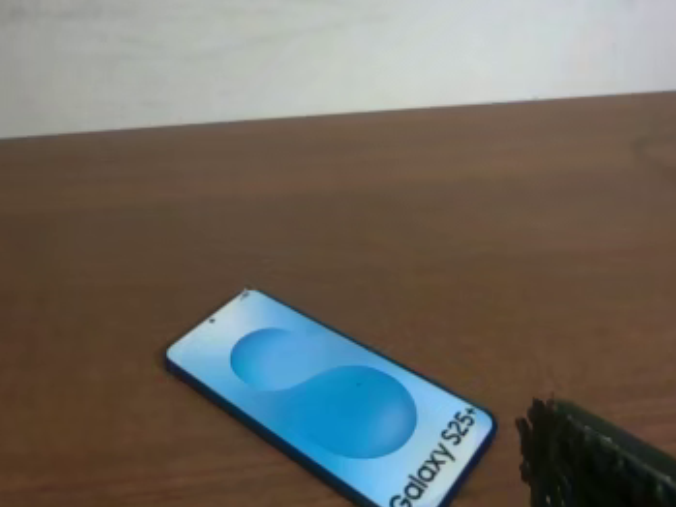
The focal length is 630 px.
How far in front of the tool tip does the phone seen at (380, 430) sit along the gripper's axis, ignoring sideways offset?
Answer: Along the gripper's pointing direction, the phone seen at (380, 430) lies ahead of the fingertips by 0.145 m.
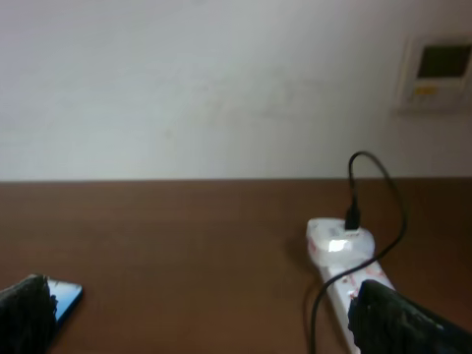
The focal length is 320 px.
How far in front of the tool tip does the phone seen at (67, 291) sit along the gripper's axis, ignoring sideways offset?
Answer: Along the gripper's pointing direction, the phone seen at (67, 291) lies ahead of the fingertips by 0.207 m.
